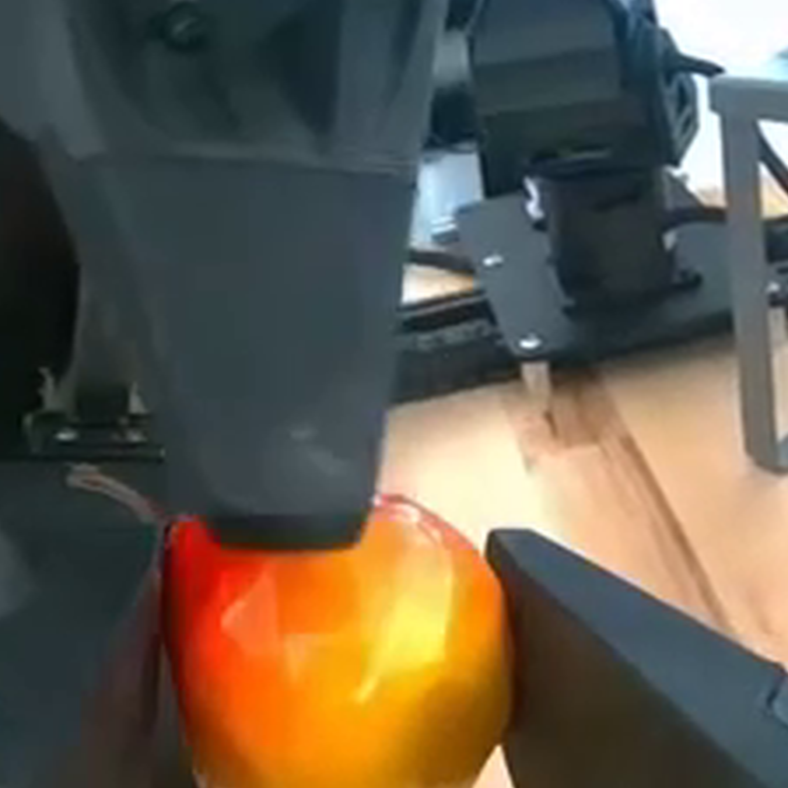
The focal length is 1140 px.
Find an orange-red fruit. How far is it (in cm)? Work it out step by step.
Position in the image: (334, 681)
Edge pixels: (179, 706), (509, 666)
Size in the image = sqrt((509 - 179)^2 + (706 - 666)^2) = 332 px
Actual size: about 2.6 cm
Distance from the camera = focal length * actual size / size in the image = 1140 * 2.6 / 332 = 8.9 cm
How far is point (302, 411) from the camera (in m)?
0.086
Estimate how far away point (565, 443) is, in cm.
48.2
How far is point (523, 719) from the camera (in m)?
0.096
